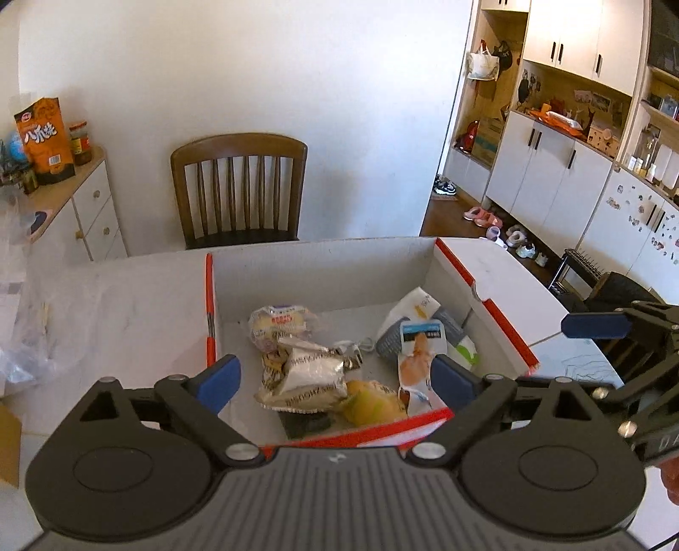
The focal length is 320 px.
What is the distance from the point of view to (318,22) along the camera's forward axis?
0.75 meters

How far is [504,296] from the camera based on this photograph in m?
0.49

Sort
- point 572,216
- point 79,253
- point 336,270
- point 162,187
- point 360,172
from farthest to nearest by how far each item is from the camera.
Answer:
1. point 572,216
2. point 360,172
3. point 162,187
4. point 79,253
5. point 336,270

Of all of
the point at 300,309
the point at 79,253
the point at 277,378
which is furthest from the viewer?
the point at 79,253

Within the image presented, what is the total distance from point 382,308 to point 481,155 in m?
2.56

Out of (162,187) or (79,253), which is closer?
(79,253)

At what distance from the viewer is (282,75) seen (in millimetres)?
846

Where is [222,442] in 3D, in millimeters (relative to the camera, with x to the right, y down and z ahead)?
(-25, 36, 62)

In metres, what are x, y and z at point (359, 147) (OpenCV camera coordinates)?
(0.091, -0.499, 1.102)

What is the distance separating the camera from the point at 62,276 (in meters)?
0.37

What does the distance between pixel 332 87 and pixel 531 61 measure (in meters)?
1.89

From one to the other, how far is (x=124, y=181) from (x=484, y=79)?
287.0cm

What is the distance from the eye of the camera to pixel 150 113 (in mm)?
779

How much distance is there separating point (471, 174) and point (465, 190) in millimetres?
176

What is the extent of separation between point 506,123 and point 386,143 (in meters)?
1.64

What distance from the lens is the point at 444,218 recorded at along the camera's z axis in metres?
2.39

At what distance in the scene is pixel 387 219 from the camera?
136.5cm

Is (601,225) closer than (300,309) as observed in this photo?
No

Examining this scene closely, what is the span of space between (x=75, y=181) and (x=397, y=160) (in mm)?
1135

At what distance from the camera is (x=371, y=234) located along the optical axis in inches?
54.77

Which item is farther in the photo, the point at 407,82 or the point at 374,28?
the point at 407,82

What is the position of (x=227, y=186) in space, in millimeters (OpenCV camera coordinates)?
(-377, -334, 1032)

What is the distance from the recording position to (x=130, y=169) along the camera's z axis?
86.9cm
